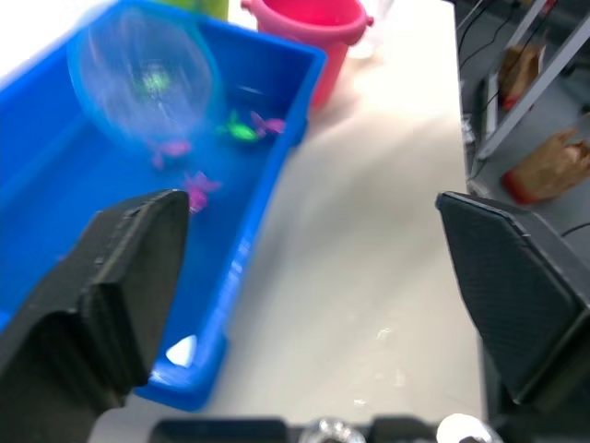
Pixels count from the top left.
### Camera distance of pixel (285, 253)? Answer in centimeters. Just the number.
28.9

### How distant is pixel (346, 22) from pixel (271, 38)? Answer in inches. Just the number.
4.6

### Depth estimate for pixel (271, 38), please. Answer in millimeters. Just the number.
310

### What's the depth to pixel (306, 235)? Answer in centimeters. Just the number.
30.3

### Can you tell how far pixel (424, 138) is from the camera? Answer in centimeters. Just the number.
41.9

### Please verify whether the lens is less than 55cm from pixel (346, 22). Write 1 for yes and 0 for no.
1

